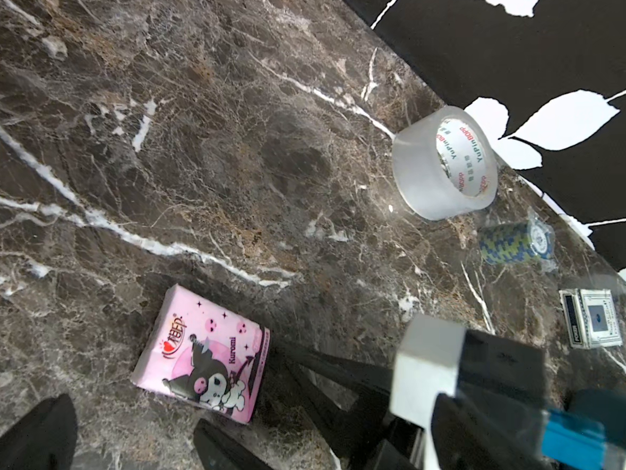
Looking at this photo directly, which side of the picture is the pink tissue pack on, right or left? Left
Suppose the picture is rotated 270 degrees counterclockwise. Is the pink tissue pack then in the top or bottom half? Top
